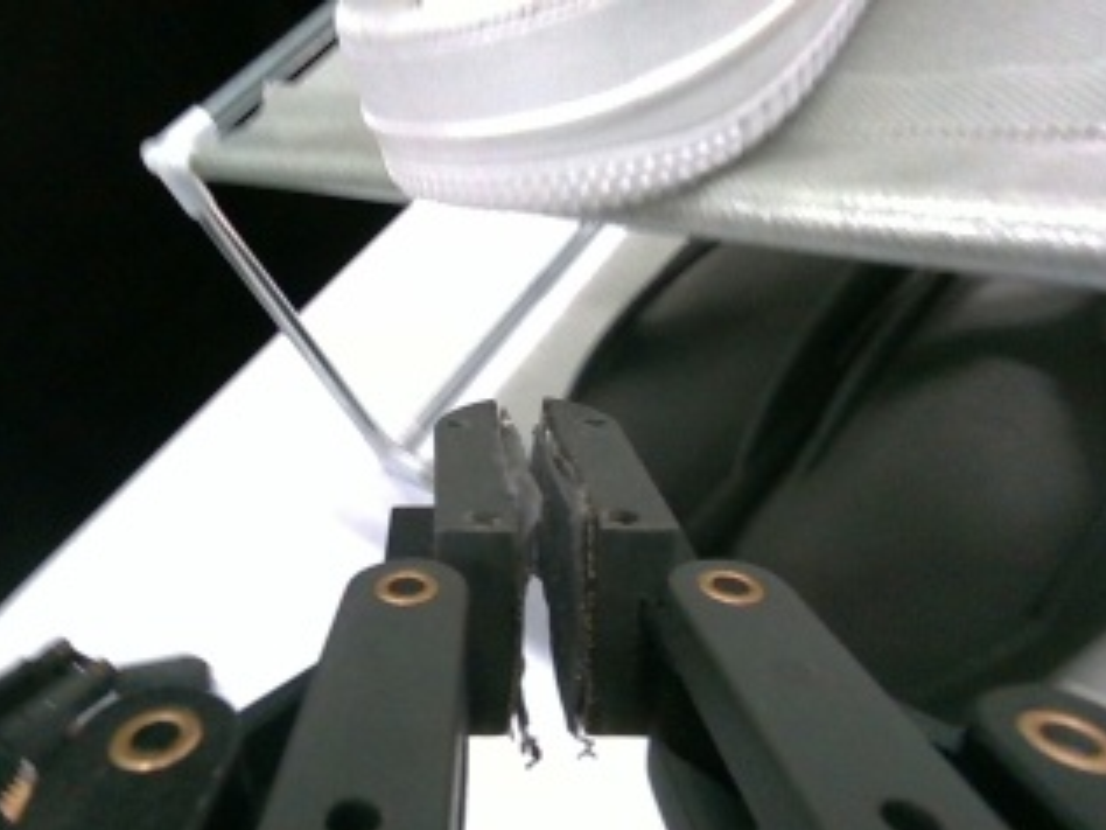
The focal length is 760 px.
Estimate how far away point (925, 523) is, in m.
0.23
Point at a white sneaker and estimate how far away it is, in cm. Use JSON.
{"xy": [554, 106], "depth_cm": 11.5}
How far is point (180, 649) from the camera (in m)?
0.38
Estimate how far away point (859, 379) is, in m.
0.26
